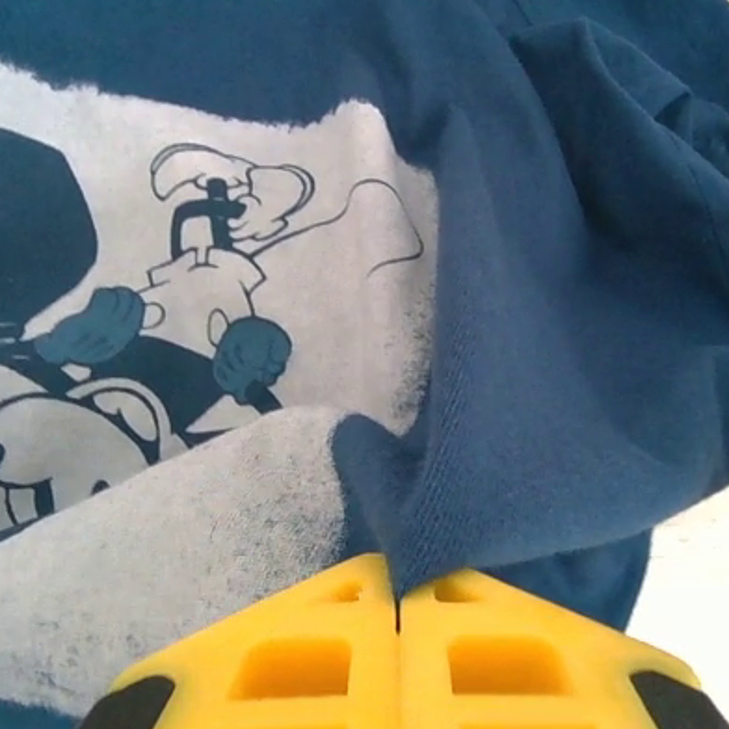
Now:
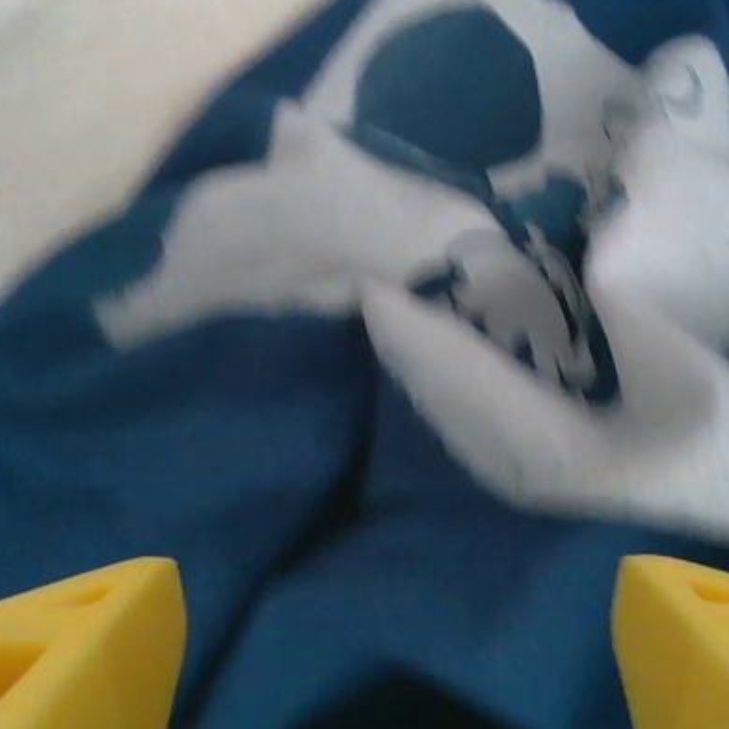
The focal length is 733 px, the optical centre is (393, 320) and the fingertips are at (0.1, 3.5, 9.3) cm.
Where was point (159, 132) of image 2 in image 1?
out of view
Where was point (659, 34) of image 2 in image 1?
[213, 67]
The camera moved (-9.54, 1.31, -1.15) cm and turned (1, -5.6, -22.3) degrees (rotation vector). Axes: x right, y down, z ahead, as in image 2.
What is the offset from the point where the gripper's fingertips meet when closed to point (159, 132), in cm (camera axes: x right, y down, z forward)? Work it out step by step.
Match in image 1: out of view, so can't triangulate
Depth: about 20.5 cm
Right of the camera = (x - centre x) * depth / focal length = (159 - 393) * 20.5 / 733 = -6.5 cm
Down from the camera = (y - centre y) * depth / focal length = (132 - 320) * 20.5 / 733 = -5.3 cm
From the fingertips = (right, down, depth) - fingertips = (-6.5, -5.3, 20.5) - (0.1, 3.5, 9.3) = (-6.6, -8.8, 11.2) cm
Is that point where the fingertips would close? no
